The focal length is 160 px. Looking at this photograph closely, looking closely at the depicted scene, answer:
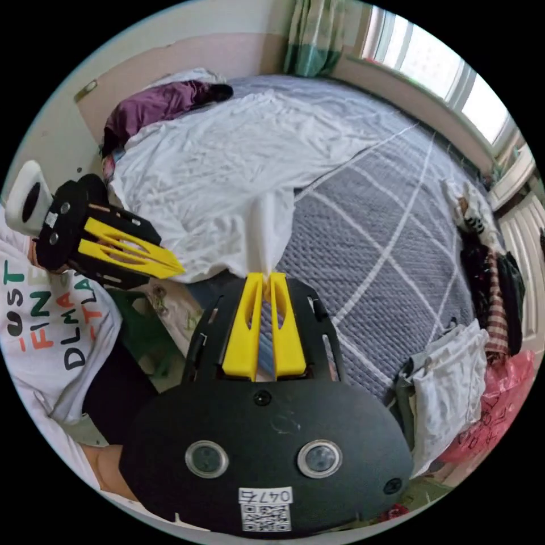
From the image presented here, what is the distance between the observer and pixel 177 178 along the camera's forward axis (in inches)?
10.69

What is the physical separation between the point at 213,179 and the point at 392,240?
1.242ft

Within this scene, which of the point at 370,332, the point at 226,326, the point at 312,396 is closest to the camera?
the point at 312,396

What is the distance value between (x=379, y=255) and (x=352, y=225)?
0.07 meters

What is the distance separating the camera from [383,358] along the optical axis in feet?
0.65

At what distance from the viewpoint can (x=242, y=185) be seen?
27.4cm

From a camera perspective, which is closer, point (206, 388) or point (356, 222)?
point (206, 388)

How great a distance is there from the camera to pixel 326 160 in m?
0.31

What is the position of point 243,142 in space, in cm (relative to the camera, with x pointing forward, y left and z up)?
(31.6, 7.7, 34.2)

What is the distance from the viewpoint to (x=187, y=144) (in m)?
0.31

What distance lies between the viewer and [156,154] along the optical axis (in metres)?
0.29

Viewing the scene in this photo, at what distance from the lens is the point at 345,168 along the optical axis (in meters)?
0.31

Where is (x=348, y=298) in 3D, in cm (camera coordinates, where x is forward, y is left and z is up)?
(22.6, -11.4, -3.3)

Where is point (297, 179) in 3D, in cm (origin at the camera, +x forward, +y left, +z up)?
(28.6, -4.8, 19.8)

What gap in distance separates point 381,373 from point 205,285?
31.4 centimetres

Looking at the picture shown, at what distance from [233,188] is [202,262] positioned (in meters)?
0.15

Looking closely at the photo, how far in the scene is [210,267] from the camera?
0.731 ft

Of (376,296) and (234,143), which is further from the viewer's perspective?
(234,143)

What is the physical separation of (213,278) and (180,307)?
7.5cm

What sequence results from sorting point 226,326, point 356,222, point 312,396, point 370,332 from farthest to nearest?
point 356,222 > point 370,332 > point 226,326 > point 312,396

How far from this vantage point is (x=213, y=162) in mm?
289

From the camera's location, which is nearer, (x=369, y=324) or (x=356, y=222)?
(x=369, y=324)

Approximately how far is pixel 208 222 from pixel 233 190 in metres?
0.08
